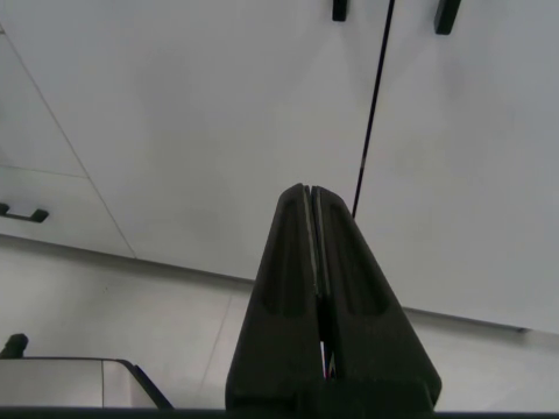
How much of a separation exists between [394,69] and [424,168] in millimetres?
142

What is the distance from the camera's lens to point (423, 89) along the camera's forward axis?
38.4 cm

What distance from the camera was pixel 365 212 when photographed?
543 millimetres

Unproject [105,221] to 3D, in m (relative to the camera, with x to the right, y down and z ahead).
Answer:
(-0.310, 0.021, 0.679)

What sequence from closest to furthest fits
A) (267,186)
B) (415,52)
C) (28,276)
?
(415,52)
(267,186)
(28,276)

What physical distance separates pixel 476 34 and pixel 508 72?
0.173 feet

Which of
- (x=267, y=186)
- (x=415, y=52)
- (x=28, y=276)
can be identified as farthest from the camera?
(x=28, y=276)

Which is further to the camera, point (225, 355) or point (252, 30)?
point (225, 355)

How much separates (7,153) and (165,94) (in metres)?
0.317

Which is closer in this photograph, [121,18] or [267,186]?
[121,18]

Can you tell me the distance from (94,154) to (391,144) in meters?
0.404

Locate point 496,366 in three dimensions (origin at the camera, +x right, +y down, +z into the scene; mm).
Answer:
(409, 295, 710)

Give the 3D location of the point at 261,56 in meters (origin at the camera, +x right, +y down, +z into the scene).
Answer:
(-0.018, -0.155, 0.384)

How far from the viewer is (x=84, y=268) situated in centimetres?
85.3

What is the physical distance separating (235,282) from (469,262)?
46.1 centimetres

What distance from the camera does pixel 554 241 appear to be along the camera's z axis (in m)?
0.521

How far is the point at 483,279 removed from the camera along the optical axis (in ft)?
2.056

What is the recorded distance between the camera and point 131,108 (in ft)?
1.526

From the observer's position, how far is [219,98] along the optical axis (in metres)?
0.431

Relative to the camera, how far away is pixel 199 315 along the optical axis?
778mm

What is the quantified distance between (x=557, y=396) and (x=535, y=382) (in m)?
0.039

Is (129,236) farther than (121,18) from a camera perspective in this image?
Yes

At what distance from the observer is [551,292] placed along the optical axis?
615 millimetres
